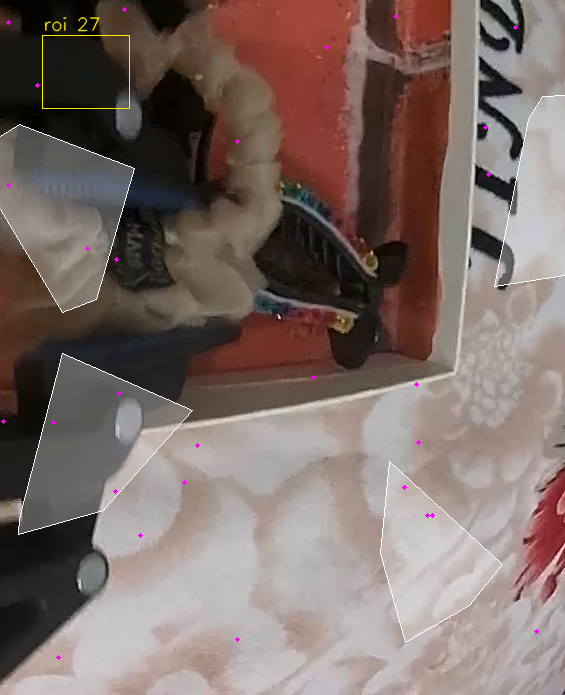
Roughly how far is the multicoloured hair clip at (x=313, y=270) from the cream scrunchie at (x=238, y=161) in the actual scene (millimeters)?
About 53 mm
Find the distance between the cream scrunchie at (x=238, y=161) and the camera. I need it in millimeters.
About 102 mm
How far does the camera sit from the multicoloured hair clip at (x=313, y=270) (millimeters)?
About 149 mm
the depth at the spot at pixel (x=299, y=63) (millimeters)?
About 153 mm
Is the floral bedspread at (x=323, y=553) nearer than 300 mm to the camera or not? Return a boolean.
True
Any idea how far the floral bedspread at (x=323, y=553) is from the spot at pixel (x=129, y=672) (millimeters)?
About 92 mm
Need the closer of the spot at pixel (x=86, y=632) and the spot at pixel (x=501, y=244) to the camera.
The spot at pixel (x=86, y=632)
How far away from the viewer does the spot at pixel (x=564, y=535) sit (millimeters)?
About 327 mm
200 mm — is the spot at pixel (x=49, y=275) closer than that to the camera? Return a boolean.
True
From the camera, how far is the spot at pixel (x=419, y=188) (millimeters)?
About 178 mm
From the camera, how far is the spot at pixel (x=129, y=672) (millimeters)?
About 161 mm
